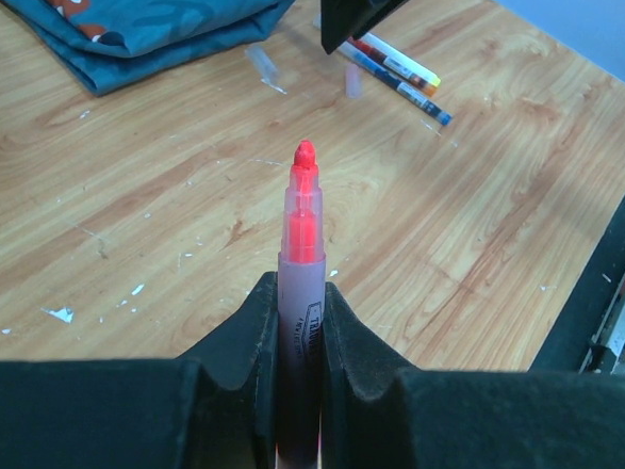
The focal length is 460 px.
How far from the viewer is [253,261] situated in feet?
0.992

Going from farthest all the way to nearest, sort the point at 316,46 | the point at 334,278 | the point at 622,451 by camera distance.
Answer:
the point at 316,46, the point at 334,278, the point at 622,451

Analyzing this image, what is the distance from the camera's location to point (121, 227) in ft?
0.959

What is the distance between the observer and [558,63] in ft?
1.799

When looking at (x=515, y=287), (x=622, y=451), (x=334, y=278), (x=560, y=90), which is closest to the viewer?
(x=622, y=451)

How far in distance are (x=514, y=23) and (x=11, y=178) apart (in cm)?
58.2

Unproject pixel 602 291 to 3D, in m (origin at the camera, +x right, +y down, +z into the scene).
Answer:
(0.232, 0.046, 0.370)

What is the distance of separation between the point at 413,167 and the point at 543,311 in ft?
0.488

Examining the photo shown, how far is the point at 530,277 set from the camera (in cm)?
35.2

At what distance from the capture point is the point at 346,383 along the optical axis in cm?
6.6

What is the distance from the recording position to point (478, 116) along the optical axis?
1.474 ft

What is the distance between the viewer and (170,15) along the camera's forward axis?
343mm

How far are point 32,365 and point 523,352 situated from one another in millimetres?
332

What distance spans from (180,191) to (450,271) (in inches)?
7.95

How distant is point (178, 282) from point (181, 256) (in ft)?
0.062

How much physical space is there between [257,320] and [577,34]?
72.6 centimetres

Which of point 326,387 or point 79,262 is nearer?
point 326,387

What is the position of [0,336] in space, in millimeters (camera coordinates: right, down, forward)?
(-167, 54, 240)

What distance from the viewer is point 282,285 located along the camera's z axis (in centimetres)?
10.2

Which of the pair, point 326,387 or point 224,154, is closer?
point 326,387

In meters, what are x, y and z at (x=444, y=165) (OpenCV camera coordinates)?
(0.114, -0.059, 0.398)

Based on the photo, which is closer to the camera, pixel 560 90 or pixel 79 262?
pixel 79 262

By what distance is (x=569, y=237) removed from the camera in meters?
0.387
